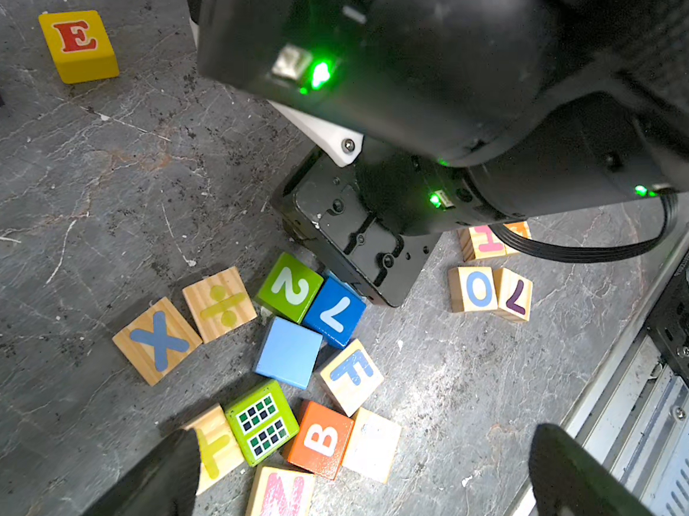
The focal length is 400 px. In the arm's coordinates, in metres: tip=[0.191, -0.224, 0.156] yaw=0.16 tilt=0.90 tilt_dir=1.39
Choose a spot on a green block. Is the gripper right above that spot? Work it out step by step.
Green block: pixel (262, 421)
Spot straight below the gripper: (273, 419)
Offset right in the image ≈ -0.005 m
Offset up in the image ≈ 0.000 m
Image right, in the arm's axes = (cos(yaw), sin(yaw)) = (cos(0.16), sin(0.16)) = (0.987, 0.159)
Image up, in the arm's axes = (-sin(yaw), cos(yaw)) = (-0.159, 0.987)
Move = offset right × image right + offset up × image up = -0.005 × (0.987, 0.159) + 0.000 × (-0.159, 0.987) = (-0.005, -0.001) m
Goal = tip + move = (0.191, -0.224) + (-0.005, -0.001) = (0.186, -0.225) m
Distance to move = √((-0.005)² + (-0.001)²) = 0.005 m
Lined up (within 0.02 m)? 0.005 < 0.02, so yes
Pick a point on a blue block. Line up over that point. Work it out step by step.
Blue block: pixel (290, 350)
Spot straight below the gripper: (273, 419)
Offset right in the image ≈ 0.008 m
Offset up in the image ≈ 0.033 m
Image right, in the arm's axes = (cos(yaw), sin(yaw)) = (cos(0.16), sin(0.16)) = (0.987, 0.159)
Image up, in the arm's axes = (-sin(yaw), cos(yaw)) = (-0.159, 0.987)
Move = offset right × image right + offset up × image up = 0.008 × (0.987, 0.159) + 0.033 × (-0.159, 0.987) = (0.003, 0.034) m
Goal = tip + move = (0.191, -0.224) + (0.003, 0.034) = (0.194, -0.190) m
Distance to move = √(0.003² + 0.034²) = 0.034 m
Already lined up (within 0.02 m)? 0.034 ≥ 0.02, so no
